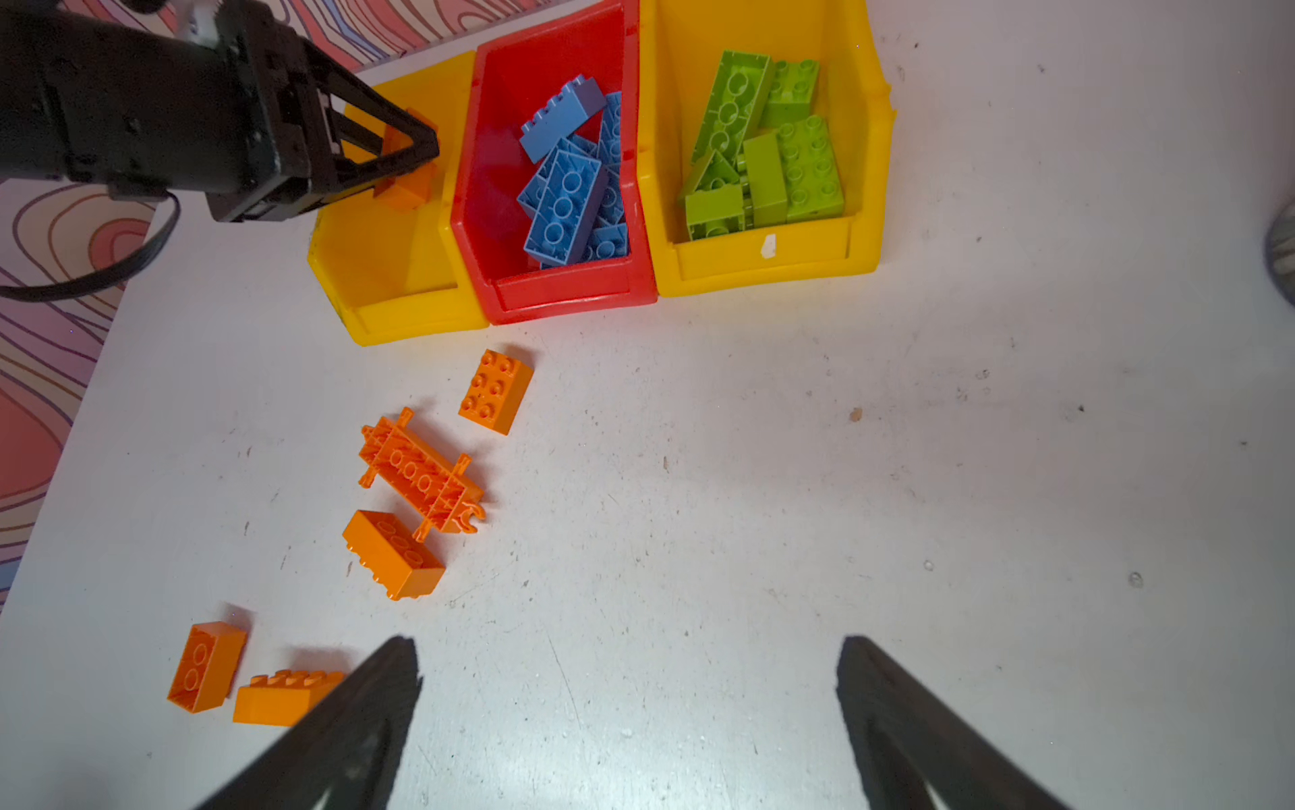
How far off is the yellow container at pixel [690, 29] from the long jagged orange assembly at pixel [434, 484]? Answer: About 326 millimetres apart.
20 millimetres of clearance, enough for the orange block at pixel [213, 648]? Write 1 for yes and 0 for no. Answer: 0
